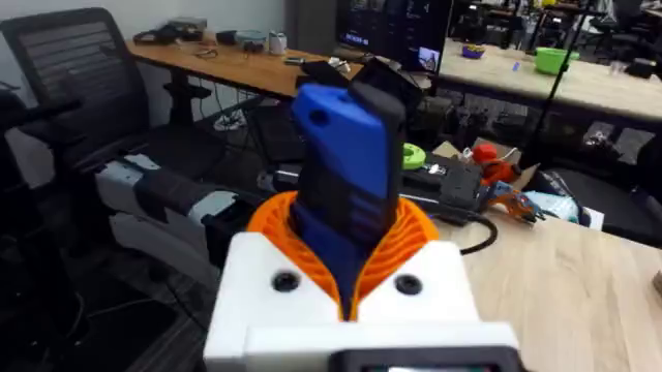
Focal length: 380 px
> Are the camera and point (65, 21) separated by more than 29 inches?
yes
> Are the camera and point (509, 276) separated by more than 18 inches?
yes
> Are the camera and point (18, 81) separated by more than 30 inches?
yes
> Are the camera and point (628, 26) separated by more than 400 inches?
no
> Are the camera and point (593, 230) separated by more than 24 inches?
yes
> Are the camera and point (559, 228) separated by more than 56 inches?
no
